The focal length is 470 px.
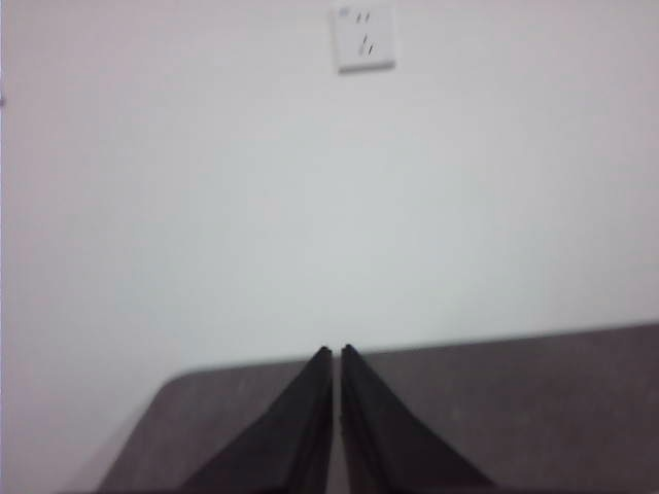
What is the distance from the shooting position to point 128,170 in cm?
69.7

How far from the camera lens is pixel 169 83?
67.8 centimetres

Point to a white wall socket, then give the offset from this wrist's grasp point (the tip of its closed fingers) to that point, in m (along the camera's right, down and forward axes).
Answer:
(365, 37), offset (0.039, -0.335, 0.558)

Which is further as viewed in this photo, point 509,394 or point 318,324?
point 318,324

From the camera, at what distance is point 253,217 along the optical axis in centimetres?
72.2

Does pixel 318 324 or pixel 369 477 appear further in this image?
pixel 318 324

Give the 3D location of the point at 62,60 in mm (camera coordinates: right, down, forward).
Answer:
(-388, -265, 662)

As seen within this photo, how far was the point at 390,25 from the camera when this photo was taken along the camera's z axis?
678mm

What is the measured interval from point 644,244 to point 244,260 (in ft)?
2.12

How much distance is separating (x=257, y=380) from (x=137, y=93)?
1.527 ft

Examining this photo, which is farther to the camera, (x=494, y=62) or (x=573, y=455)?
(x=494, y=62)

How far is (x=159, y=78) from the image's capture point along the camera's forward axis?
0.68 metres

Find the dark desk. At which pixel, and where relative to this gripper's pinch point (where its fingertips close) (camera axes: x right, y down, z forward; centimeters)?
[536,396], offset (26.9, 17.2, 51.3)

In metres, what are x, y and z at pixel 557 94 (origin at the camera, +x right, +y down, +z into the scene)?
(0.332, -0.232, 0.710)

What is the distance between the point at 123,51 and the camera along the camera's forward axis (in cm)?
66.6

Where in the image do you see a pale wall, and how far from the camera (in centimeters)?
(206,206), 71.4 centimeters

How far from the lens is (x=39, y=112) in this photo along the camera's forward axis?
0.67m

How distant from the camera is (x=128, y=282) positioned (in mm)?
730

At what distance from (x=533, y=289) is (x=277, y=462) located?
0.78 meters

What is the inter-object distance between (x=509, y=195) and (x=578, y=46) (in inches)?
9.33
